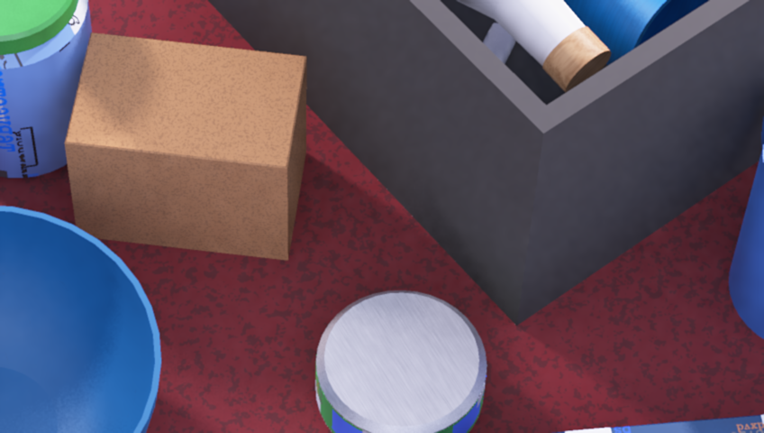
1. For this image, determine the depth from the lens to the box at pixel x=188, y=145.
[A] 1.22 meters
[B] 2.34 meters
A
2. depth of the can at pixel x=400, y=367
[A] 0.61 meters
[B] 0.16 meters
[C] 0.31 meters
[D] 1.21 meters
D
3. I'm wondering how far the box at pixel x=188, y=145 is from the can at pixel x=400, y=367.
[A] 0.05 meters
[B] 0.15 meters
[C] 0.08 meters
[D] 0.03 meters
B
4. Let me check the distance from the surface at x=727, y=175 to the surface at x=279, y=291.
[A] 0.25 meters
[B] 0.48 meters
A
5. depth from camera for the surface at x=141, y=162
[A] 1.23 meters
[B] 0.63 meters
A
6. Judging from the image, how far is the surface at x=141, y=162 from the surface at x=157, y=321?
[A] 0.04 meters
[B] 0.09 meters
B
